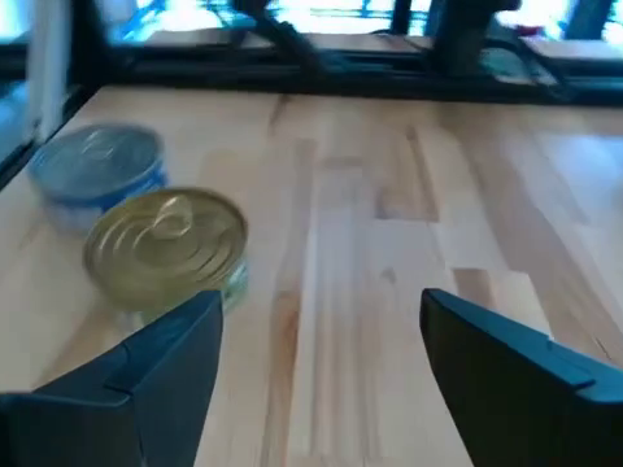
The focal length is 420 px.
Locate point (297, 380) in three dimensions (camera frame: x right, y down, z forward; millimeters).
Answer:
(-7, 70, 200)

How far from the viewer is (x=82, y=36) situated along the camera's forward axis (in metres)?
0.388

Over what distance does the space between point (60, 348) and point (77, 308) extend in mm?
25

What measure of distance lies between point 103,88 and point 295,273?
0.321 metres

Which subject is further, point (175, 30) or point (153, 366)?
point (175, 30)

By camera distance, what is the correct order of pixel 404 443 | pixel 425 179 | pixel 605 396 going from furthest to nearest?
pixel 425 179, pixel 404 443, pixel 605 396

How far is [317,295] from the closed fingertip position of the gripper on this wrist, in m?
0.130

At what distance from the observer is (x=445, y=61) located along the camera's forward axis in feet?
1.338

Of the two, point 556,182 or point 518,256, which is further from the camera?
point 556,182

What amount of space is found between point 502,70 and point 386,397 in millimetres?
354

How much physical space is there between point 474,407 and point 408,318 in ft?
0.481

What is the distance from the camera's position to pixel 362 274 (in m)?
0.251

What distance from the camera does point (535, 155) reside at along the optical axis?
0.353 meters

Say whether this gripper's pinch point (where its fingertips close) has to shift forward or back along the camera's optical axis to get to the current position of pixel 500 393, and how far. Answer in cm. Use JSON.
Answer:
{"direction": "back", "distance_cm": 3.4}

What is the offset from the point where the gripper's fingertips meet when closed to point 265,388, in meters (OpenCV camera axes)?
(-0.026, 0.053, 0.087)

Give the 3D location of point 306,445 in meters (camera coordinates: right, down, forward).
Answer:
(-0.002, 0.090, 0.178)

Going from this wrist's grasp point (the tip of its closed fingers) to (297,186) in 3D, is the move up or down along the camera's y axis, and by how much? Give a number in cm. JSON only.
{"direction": "up", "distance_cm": 5.4}

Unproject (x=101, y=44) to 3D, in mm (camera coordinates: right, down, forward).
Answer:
(-204, -184, 399)

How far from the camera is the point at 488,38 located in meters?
0.400

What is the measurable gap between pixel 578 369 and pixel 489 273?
19.8cm

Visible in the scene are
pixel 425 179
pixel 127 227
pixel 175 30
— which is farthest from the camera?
pixel 175 30

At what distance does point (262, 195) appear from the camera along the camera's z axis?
0.994ft

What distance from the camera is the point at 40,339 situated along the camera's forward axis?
0.209m

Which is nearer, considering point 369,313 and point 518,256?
point 369,313

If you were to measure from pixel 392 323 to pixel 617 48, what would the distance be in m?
0.471

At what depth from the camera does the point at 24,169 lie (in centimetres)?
31.7

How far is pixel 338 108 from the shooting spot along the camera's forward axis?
404mm
